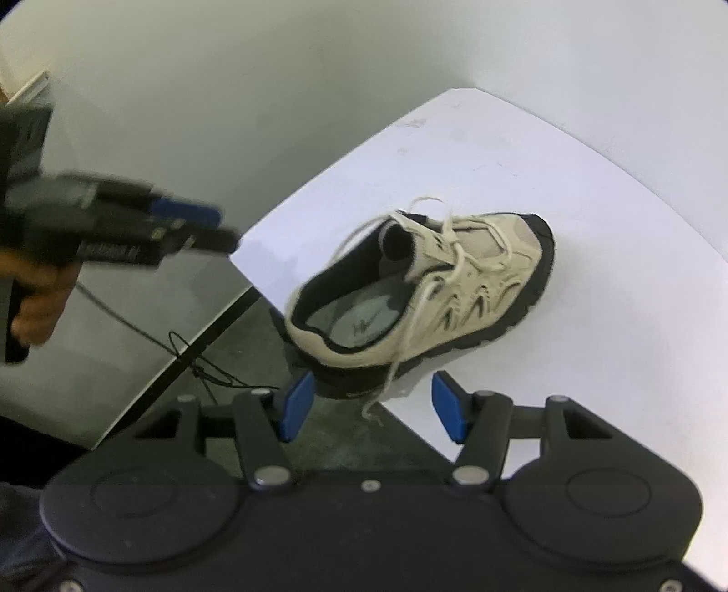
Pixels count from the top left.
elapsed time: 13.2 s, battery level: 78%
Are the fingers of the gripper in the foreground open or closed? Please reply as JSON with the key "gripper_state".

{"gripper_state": "open"}

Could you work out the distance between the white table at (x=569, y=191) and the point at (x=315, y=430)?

0.697 m

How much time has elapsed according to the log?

13.2 s

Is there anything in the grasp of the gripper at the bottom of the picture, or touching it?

Nothing that I can see

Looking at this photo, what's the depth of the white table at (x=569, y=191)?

0.362 m

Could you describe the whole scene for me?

A beige and black shoe with loose laces sits near the edge of a white table, with plain pale walls behind it. A black gripper with blue-tipped fingers is at the bottom of the view, and at the left a hand is near another dark device with a blue part. A dark cable is visible below the table.

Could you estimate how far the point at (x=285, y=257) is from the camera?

0.357 m

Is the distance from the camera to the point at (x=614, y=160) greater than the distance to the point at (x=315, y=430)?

No

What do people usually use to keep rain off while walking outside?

An umbrella

